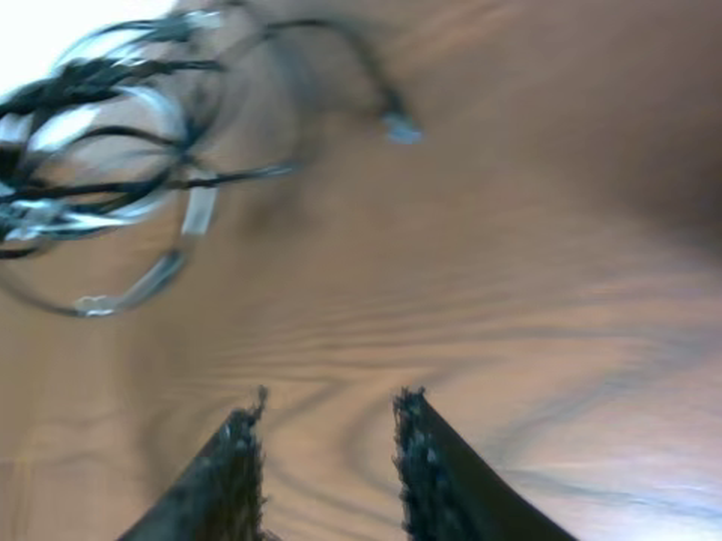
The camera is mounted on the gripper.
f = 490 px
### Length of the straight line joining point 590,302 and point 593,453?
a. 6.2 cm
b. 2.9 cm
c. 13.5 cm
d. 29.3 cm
a

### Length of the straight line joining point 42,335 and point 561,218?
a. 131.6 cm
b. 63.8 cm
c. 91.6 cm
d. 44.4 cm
c

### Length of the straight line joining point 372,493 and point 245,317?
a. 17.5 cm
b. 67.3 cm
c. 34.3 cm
a

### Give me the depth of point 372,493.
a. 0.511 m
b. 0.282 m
b

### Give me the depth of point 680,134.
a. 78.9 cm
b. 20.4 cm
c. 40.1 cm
b

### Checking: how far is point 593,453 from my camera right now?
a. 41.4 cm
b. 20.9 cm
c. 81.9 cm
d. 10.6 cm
b

